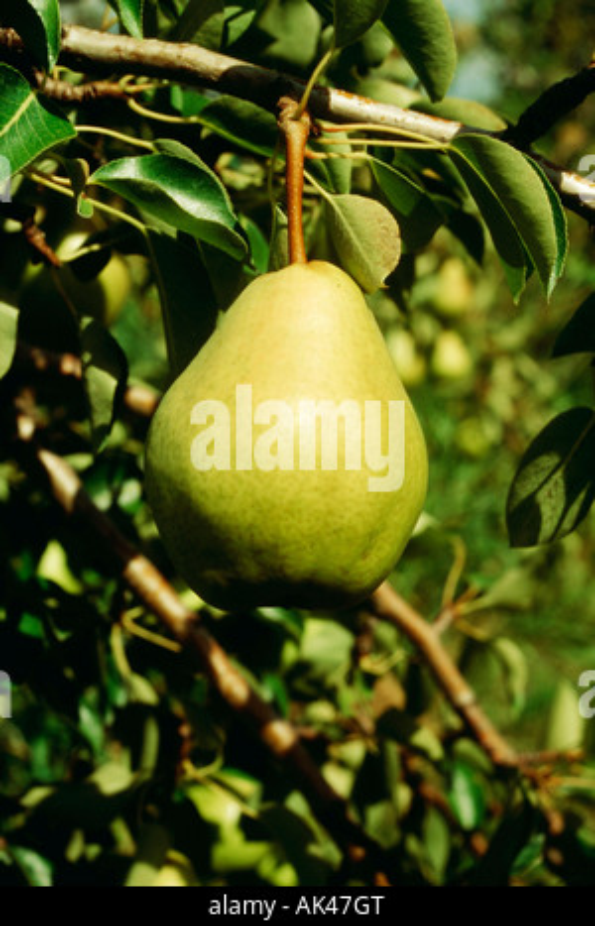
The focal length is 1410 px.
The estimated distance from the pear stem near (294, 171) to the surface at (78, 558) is 7.8 inches.
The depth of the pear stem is 14.8 inches.
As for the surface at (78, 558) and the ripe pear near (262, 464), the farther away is the surface at (78, 558).
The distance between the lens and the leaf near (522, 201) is 15.0 inches.
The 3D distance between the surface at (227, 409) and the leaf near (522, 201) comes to 3.9 inches.
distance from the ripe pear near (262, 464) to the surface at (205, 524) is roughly 0.9 inches
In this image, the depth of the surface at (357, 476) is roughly 14.4 inches.
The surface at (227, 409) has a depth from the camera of 14.4 inches.
